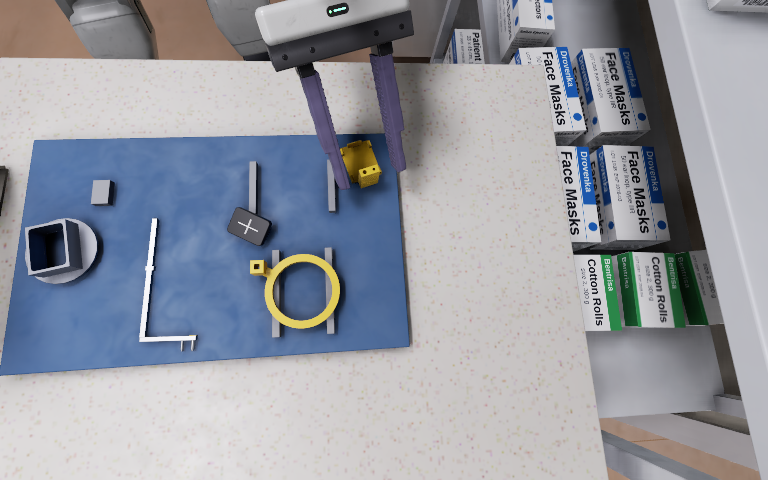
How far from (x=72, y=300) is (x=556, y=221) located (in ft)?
1.84

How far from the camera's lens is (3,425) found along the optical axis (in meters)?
0.38

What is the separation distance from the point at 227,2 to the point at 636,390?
3.589ft

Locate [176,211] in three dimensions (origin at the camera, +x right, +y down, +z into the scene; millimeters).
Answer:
(-237, -33, 432)

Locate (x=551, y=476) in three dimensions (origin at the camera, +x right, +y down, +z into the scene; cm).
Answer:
(18.3, 25.8, 41.2)

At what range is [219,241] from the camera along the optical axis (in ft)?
1.41

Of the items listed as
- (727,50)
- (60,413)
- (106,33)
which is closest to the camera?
(727,50)

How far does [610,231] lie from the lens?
2.219ft

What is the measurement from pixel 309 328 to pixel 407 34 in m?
0.31

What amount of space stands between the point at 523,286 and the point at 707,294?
0.39 metres

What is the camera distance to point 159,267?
417mm

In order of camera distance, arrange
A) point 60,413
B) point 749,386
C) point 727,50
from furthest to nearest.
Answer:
point 60,413 → point 727,50 → point 749,386

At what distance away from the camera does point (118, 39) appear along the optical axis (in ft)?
2.50

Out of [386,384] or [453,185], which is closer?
[386,384]

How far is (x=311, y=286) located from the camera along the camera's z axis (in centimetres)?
42.5

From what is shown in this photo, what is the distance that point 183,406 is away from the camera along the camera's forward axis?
15.71 inches

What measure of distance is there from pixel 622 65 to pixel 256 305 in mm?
804

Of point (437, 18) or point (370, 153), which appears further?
point (437, 18)

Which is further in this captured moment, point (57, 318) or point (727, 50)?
point (57, 318)

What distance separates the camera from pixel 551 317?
0.45 meters

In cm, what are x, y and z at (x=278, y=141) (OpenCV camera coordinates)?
(-12.8, -12.0, 46.0)

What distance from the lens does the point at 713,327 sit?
0.76 metres

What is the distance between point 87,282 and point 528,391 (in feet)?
1.64
